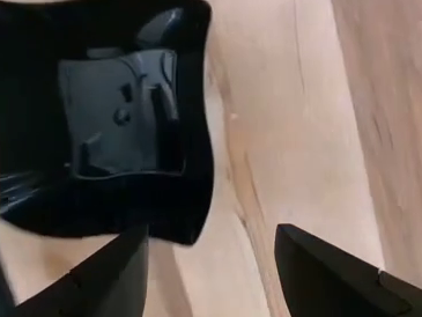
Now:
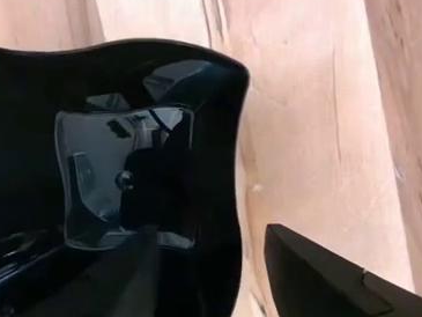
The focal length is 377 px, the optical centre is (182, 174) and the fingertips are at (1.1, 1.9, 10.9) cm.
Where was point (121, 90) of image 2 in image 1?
[112, 36]
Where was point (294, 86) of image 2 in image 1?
[262, 25]
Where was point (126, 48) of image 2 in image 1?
out of view
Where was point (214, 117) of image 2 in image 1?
[187, 55]
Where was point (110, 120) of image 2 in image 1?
[104, 65]
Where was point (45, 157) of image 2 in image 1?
[51, 102]
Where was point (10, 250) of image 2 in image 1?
[29, 181]
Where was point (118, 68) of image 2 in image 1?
[108, 15]
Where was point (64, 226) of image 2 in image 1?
[71, 163]
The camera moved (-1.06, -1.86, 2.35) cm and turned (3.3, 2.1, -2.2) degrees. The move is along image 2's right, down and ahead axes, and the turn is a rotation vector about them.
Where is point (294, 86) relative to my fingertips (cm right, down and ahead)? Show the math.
Same point in image 1: (262, 25)
Lens distortion: small
With the camera's turn undone = (262, 25) rotated by (-3.3, -2.1, 2.2) degrees = (251, 53)
Shift in x = 251 − 294 = -43 px
Pixels from centre = 251 − 182 = 69 px
Depth = (focal length × move right − pixels from centre × move ahead) / shift = (377 × (-1.06) − 69 × 2.35) / (-43) = (-399.62 − 162.15) / (-43) = -561.77 / (-43) = 13.1 cm
Right of the camera = (x − centre x) × depth / focal length = (294 − 182) × 13.1 / 377 = 3.9 cm
Down from the camera = (y − centre y) × depth / focal length = (86 − 174) × 13.1 / 377 = -3.1 cm
From the fingertips = (right, down, depth) − fingertips = (3.9, -3.1, 13.1) − (1.1, 1.9, 10.9) = (2.8, -5.0, 2.2) cm
Between the fingers? no
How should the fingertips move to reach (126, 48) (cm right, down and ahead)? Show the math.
Same point in image 1: out of view, so can't triangulate
Depth by eye ≈ 9.9 cm
Right of the camera = (x − centre x) × depth / focal length = (126 − 182) × 9.9 / 377 = -1.5 cm
Down from the camera = (y − centre y) × depth / focal length = (48 − 174) × 9.9 / 377 = -3.3 cm
From the fingertips = (right, down, depth) − fingertips = (-1.5, -3.3, 9.9) − (1.1, 1.9, 10.9) = (-2.6, -5.2, -1.0) cm
Between the fingers? no
